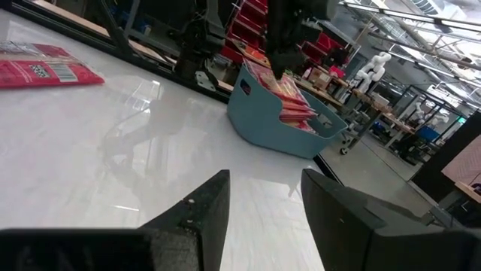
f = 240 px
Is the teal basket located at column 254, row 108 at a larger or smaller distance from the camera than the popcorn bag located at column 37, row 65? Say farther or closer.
Farther

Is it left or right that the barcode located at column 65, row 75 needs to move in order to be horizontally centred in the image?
Right

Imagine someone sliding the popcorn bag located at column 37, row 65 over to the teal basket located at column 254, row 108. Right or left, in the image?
Right

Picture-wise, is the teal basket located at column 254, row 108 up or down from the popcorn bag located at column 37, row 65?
Down

